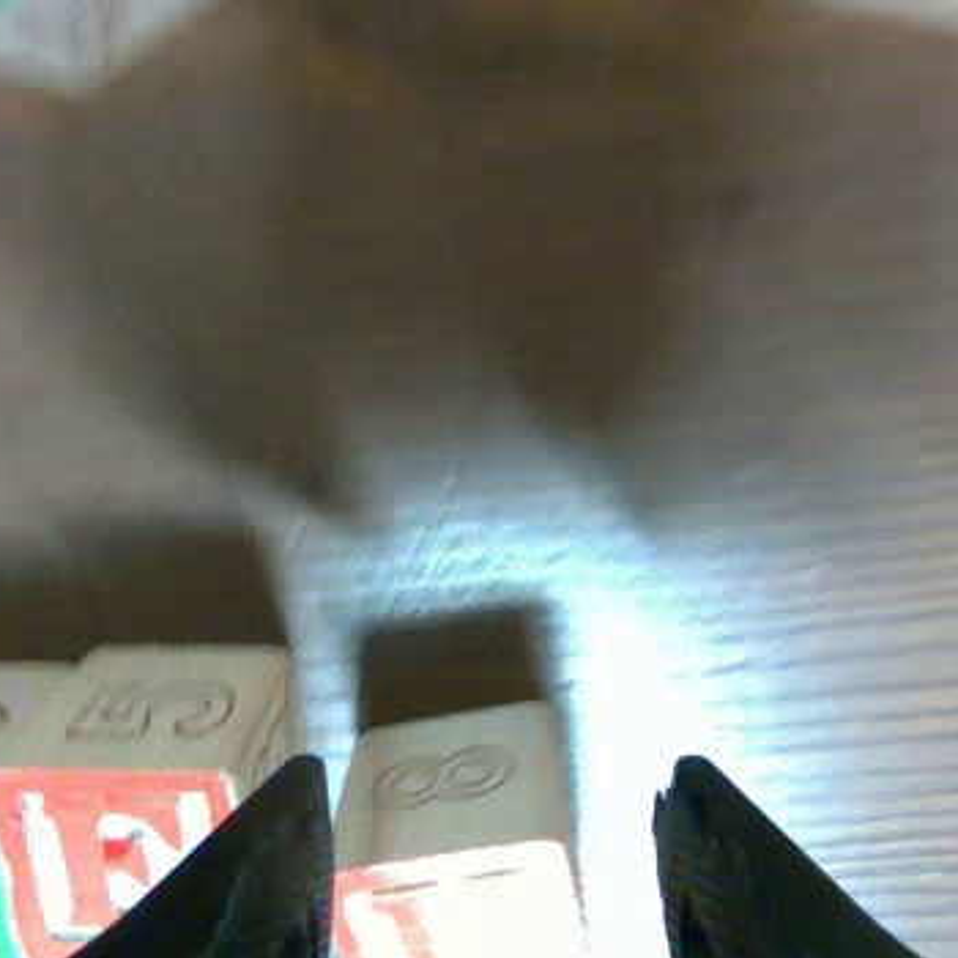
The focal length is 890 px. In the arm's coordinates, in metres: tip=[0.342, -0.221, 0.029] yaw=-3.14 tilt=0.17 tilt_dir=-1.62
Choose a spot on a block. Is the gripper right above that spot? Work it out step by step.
Block: at (455, 817)
Spot straight below the gripper: (480, 657)
Gap right in the image ≈ -0.003 m
Gap up in the image ≈ -0.010 m
Image right, in the arm's axes = (cos(yaw), sin(yaw)) = (cos(-3.14), sin(-3.14)) = (-1.000, -0.002)
Image up, in the arm's axes = (-sin(yaw), cos(yaw)) = (0.002, -1.000)
Move = gap right × image right + gap up × image up = -0.003 × (-1.000, -0.002) + (-0.010) × (0.002, -1.000) = (0.003, 0.010) m
Target = tip + move = (0.342, -0.221) + (0.003, 0.010) = (0.345, -0.211) m
Distance to move = √(0.003² + 0.010²) = 0.010 m
Lined up (within 0.02 m)? 0.010 < 0.02, so yes
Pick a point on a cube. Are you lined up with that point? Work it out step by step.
Cube: at (168, 729)
Spot straight below the gripper: (480, 657)
Gap right in the image ≈ -0.039 m
Gap up in the image ≈ -0.001 m
Image right, in the arm's axes = (cos(yaw), sin(yaw)) = (cos(-3.14), sin(-3.14)) = (-1.000, -0.002)
Image up, in the arm's axes = (-sin(yaw), cos(yaw)) = (0.002, -1.000)
Move = gap right × image right + gap up × image up = -0.039 × (-1.000, -0.002) + (-0.001) × (0.002, -1.000) = (0.039, 0.001) m
Target = tip + move = (0.342, -0.221) + (0.039, 0.001) = (0.381, -0.220) m
Distance to move = √(0.039² + 0.001²) = 0.039 m
Lined up (within 0.02 m)? 0.039 ≥ 0.02, so no
